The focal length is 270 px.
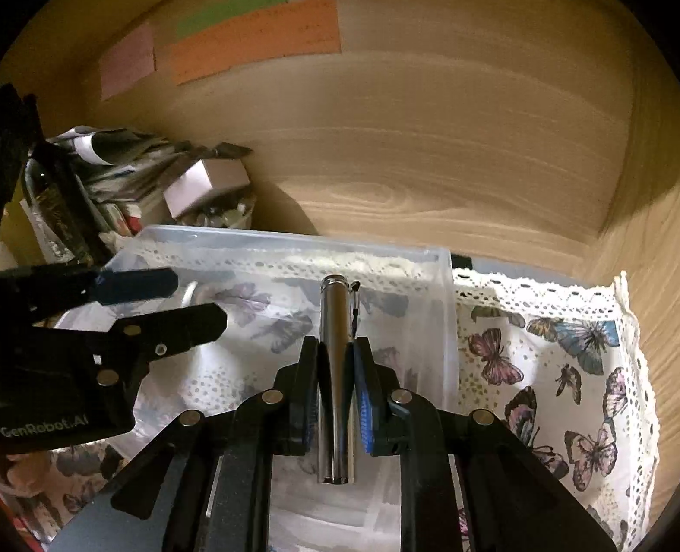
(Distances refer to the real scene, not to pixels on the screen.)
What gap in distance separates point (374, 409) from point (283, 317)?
0.152 m

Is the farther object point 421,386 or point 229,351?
point 229,351

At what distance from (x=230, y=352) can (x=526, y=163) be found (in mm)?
319

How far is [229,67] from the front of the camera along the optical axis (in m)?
0.199

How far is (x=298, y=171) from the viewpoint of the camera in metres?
0.274

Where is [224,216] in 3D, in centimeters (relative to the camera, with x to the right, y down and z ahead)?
(-11.8, -6.2, 25.2)

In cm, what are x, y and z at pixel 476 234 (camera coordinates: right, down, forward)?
(15.2, -4.7, 26.7)

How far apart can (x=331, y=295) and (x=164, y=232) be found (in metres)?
0.169

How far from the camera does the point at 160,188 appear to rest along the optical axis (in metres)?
0.235

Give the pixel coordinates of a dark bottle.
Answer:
[59, 203]

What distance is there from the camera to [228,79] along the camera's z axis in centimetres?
21.0

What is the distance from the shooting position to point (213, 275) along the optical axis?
0.822 feet

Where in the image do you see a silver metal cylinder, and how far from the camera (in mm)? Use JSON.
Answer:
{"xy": [336, 323], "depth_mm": 123}

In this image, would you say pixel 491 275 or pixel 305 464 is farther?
pixel 491 275

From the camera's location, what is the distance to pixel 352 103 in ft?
0.698

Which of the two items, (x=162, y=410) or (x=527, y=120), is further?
(x=527, y=120)

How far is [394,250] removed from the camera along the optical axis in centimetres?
16.0

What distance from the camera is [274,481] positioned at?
4.68 inches

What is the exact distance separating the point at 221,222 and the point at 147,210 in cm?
9.3

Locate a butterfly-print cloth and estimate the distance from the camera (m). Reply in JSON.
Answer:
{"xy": [556, 362], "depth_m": 0.159}
